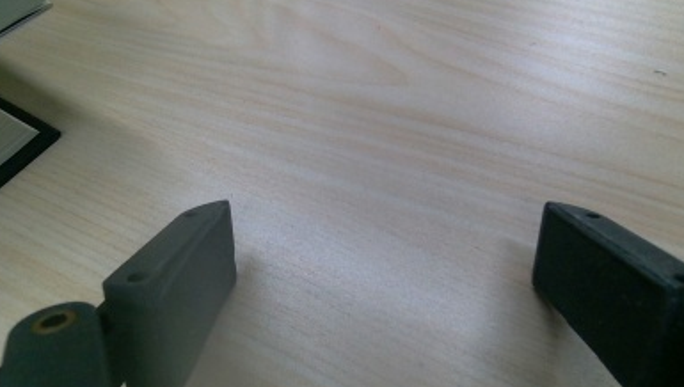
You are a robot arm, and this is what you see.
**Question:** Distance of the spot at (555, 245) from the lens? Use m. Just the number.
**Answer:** 0.08

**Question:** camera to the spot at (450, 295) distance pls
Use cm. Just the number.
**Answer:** 10

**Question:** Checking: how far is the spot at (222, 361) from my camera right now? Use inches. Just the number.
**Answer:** 4

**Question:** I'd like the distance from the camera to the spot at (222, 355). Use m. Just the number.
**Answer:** 0.09

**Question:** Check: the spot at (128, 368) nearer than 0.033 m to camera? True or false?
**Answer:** False

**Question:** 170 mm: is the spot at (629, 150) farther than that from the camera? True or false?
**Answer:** False

